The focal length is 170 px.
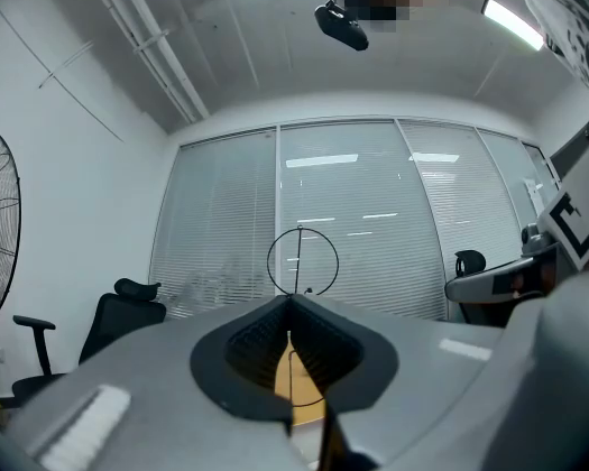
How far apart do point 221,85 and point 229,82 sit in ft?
0.398

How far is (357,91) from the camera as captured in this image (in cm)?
136.9

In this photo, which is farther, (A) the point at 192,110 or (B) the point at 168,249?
(A) the point at 192,110

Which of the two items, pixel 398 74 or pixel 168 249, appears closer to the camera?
pixel 168 249

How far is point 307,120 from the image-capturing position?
1.300m

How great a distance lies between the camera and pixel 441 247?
3.175 feet

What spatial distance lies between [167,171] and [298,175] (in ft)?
4.314

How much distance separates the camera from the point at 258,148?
1305 millimetres

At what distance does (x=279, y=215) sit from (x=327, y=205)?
32.9 centimetres

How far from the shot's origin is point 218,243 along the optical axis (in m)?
1.143

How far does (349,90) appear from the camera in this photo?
1380 mm

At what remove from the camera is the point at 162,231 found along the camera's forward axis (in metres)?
1.215

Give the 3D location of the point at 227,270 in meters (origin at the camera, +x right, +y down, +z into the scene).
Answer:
(-0.451, 0.246, 1.094)

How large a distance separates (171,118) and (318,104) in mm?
1762

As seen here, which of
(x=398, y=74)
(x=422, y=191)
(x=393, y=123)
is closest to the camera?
(x=422, y=191)

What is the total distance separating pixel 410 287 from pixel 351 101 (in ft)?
5.651

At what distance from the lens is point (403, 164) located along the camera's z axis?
113.9 cm

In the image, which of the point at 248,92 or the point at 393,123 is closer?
the point at 393,123

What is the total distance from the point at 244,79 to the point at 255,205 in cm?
191.4

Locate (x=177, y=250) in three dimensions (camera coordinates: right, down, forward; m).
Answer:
(-0.903, 0.138, 1.161)

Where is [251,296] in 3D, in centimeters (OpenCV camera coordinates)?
(-26.7, 39.4, 104.1)

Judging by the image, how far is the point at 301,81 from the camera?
4.836 ft

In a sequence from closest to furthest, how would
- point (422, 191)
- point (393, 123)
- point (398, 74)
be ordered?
1. point (422, 191)
2. point (393, 123)
3. point (398, 74)
